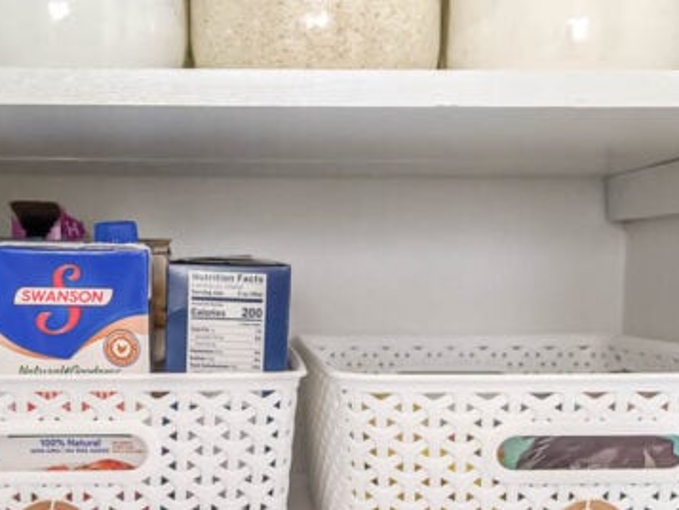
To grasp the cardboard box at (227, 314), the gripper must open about 6.9cm.
